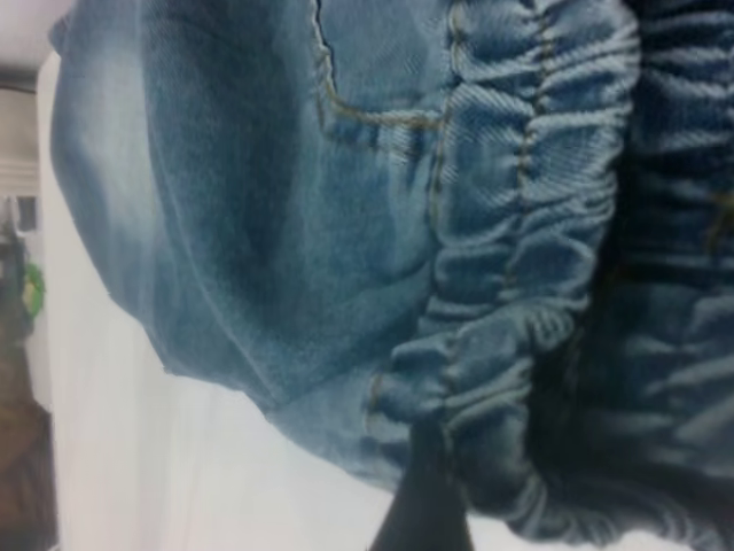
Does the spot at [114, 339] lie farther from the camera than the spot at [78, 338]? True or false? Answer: false
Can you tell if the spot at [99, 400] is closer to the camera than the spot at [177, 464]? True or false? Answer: false
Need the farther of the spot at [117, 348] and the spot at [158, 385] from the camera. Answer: the spot at [117, 348]
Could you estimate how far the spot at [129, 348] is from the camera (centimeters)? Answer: 54.6 centimeters
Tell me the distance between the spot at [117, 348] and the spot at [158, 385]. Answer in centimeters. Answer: 10.2 centimeters
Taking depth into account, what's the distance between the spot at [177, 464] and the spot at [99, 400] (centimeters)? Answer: 20.3 centimeters
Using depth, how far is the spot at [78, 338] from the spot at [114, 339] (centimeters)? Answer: 13.3 centimeters
